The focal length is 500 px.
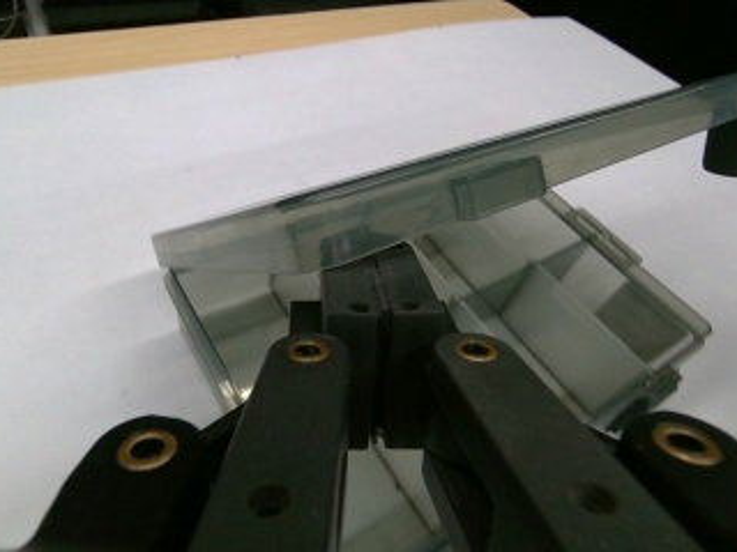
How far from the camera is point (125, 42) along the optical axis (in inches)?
14.84

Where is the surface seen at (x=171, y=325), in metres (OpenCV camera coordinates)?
(-0.087, 0.022, 0.214)

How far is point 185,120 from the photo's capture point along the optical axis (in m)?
0.306

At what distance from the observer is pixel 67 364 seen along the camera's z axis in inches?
7.56

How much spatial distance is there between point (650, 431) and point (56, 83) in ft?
1.181

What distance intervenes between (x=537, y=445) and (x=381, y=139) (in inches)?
11.92

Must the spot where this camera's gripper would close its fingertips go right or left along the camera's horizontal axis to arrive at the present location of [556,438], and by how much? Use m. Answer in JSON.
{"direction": "right", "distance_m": 0.021}

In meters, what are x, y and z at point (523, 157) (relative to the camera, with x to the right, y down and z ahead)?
(0.031, -0.024, 0.105)

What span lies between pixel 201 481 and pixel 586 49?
0.571 metres

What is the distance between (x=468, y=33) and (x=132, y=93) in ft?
1.037

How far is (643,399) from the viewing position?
210 mm

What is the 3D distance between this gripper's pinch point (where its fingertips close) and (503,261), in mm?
139

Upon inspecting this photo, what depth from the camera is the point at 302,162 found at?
12.03 inches

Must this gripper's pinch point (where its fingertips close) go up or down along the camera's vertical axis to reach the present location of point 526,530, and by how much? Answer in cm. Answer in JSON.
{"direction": "down", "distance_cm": 1.8}

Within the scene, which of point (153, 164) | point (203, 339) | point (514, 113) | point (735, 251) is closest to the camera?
point (203, 339)

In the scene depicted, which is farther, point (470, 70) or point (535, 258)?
point (470, 70)

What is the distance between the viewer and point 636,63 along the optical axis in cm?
52.4

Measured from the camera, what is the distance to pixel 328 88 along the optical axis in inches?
14.34

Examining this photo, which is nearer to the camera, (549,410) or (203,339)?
(549,410)

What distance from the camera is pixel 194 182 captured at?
0.896ft

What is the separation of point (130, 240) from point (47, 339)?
0.205 ft

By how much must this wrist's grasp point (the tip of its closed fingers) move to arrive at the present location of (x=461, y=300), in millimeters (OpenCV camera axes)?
(38, 2, 98)

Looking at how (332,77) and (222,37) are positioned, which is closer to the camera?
(332,77)

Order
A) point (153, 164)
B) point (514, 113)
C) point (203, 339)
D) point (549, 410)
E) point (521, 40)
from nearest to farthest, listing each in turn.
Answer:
point (549, 410)
point (203, 339)
point (153, 164)
point (514, 113)
point (521, 40)

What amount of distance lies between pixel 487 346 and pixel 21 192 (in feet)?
0.854

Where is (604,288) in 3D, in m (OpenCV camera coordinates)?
(0.114, 0.006, 0.252)

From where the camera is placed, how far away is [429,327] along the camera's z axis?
0.082 metres
